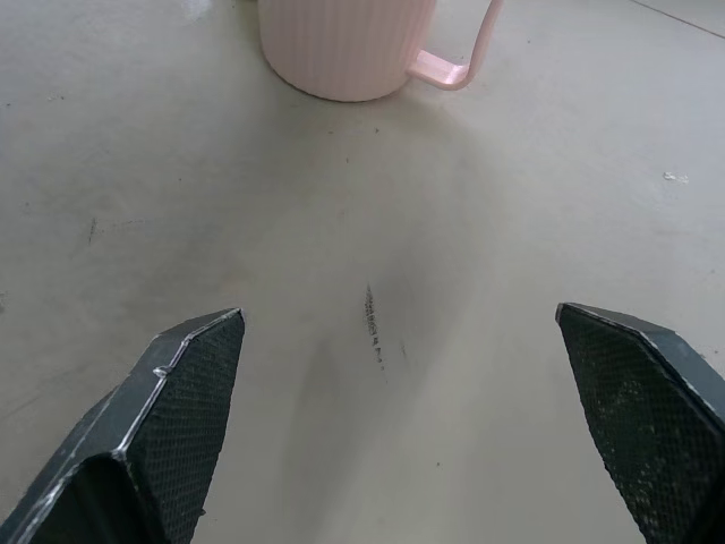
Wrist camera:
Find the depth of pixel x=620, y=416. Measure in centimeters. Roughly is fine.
Approximately 8 cm
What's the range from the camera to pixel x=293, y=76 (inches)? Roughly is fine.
Approximately 8 in
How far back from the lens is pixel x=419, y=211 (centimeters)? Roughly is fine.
Approximately 17 cm
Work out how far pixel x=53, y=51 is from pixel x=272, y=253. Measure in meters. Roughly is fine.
Approximately 0.14 m
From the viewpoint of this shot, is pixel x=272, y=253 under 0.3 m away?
Yes
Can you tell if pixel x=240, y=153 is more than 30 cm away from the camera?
No
